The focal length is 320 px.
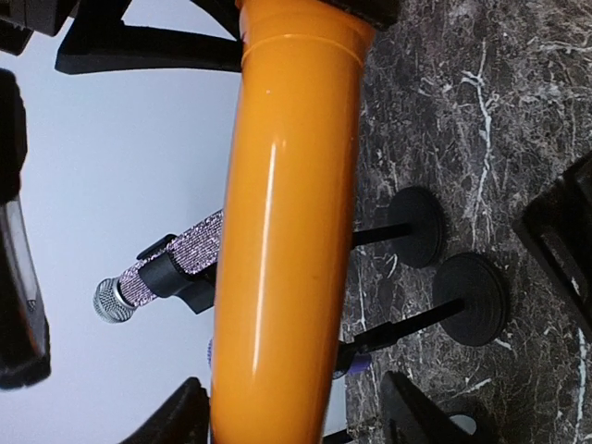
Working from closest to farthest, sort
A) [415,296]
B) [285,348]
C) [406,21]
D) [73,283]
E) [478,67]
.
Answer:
[285,348]
[478,67]
[406,21]
[415,296]
[73,283]

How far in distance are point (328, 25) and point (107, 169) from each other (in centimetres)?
57.7

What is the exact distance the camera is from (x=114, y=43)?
72 mm

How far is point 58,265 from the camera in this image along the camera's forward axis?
1.635 feet

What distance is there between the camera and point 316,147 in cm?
6.6

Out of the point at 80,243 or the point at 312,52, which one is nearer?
the point at 312,52

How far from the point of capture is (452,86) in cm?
30.8

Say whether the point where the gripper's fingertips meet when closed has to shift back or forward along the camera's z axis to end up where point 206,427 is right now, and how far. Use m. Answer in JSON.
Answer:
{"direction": "back", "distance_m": 0.027}

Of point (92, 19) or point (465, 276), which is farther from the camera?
point (465, 276)

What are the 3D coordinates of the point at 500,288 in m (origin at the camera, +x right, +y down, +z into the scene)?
(0.218, 0.066, 0.272)

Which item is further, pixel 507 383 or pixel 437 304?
pixel 437 304

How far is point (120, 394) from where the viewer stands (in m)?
0.544

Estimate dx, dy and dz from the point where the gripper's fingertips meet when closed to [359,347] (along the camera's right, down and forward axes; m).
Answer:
(0.060, 0.055, 0.169)

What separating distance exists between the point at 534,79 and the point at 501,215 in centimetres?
14.1

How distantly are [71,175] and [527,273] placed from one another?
2.316ft

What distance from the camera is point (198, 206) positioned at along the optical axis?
1.913 ft

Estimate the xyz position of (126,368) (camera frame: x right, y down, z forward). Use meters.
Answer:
(-0.333, 0.298, 0.548)

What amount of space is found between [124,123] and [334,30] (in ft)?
1.901

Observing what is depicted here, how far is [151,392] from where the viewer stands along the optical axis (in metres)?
0.566

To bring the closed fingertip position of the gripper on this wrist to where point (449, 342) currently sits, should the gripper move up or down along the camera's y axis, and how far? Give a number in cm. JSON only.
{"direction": "down", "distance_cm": 10.2}

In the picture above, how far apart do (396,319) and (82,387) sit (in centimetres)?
64.1

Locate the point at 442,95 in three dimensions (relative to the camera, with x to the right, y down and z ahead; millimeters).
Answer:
(183, -151, 325)

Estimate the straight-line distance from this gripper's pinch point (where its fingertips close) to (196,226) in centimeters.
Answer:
20.8

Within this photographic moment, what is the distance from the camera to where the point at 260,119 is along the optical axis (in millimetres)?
68

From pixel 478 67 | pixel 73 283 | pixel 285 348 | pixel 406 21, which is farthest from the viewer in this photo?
pixel 73 283

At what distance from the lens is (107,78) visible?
1.667ft

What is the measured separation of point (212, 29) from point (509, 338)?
0.726 meters
